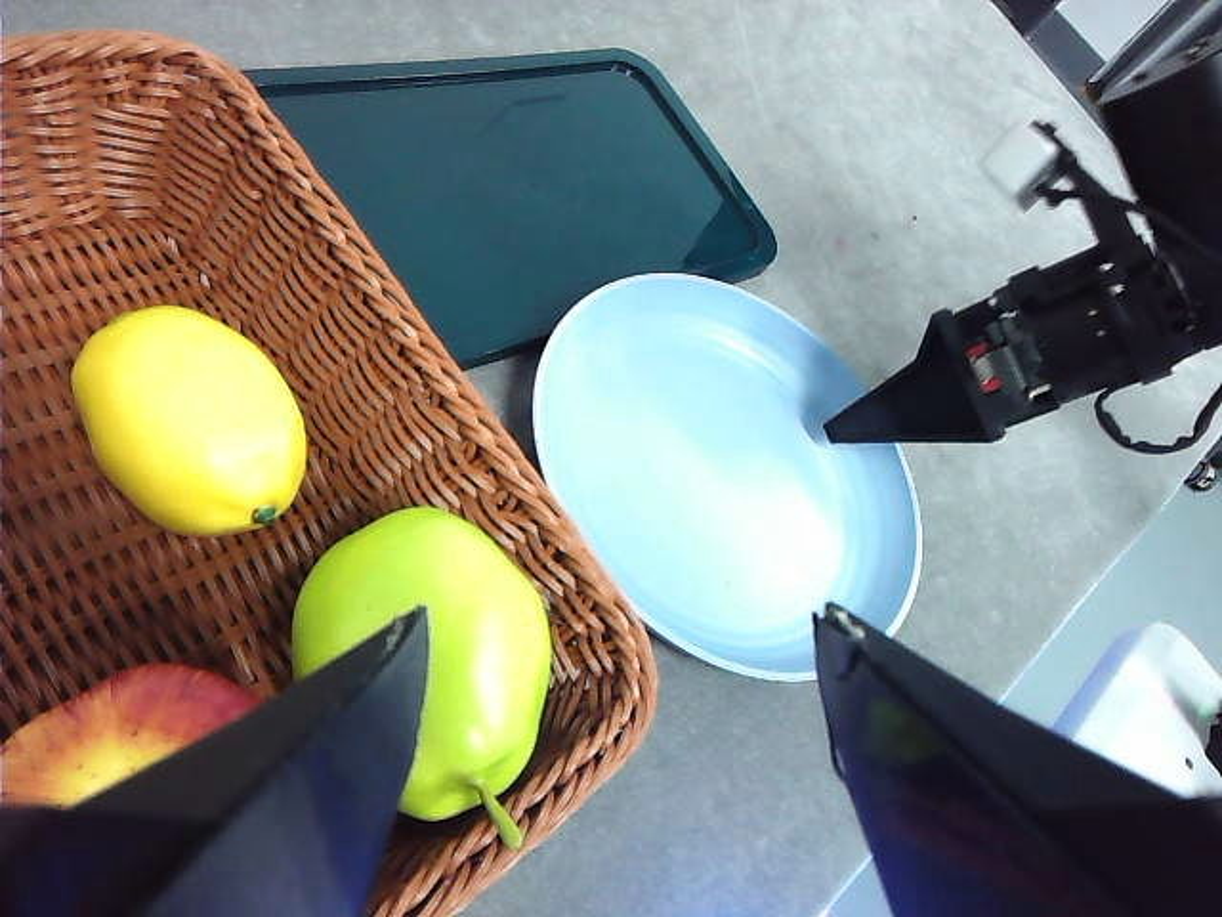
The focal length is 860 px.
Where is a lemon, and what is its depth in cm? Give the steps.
Pixel: (188, 423)
Opposite edges: (120, 315), (261, 526)
Size in the image = √((261 − 120)² + (526 − 315)²) = 254 px
Physical size ≈ 7.5 cm
Depth = focal length × physical size / size in the image = 860 × 7.5 / 254 = 25.4 cm
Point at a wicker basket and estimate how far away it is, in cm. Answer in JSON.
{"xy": [134, 172], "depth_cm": 32.0}
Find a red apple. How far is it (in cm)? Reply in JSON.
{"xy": [105, 734], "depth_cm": 19.0}
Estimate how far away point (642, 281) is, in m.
0.418
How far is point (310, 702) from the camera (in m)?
0.080
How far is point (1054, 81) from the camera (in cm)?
84.2
